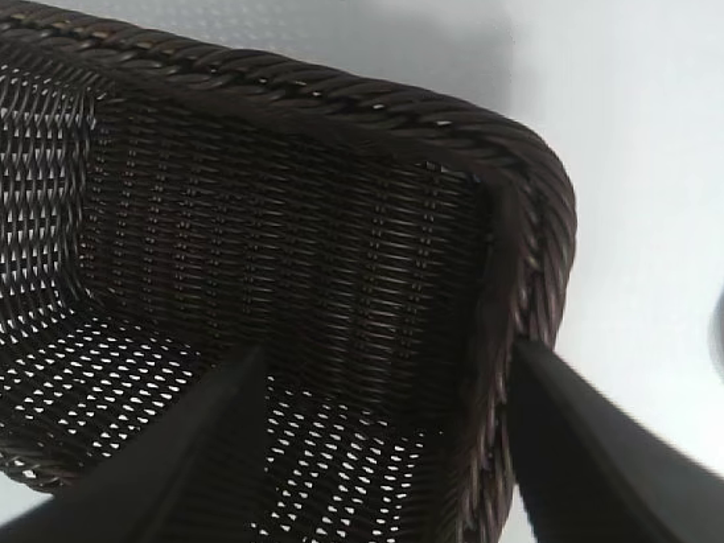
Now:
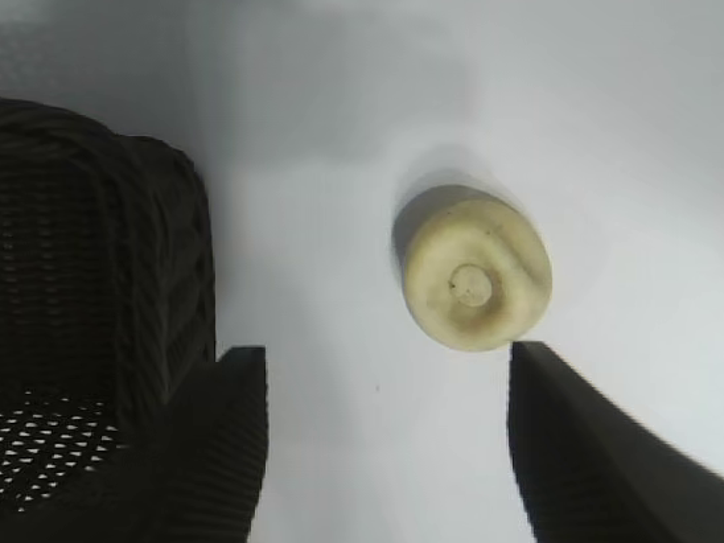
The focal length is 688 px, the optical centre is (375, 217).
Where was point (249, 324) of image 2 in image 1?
hidden
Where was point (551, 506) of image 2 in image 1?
on the gripper
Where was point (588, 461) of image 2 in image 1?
on the gripper
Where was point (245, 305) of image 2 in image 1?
hidden
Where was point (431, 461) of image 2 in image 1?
out of view
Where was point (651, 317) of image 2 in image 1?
out of view
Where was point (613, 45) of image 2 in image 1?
out of view
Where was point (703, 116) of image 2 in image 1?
out of view
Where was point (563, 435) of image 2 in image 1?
on the gripper
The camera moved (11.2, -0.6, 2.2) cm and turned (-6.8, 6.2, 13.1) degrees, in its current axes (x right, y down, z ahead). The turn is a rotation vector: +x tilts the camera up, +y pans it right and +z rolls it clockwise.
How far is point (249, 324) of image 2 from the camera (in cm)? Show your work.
Match in image 1: hidden, so can't triangulate
Depth by eye ≈ 30.2 cm
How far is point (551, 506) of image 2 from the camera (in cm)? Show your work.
Match in image 1: it moves with the camera, so can't triangulate
Depth by eye ≈ 10.0 cm
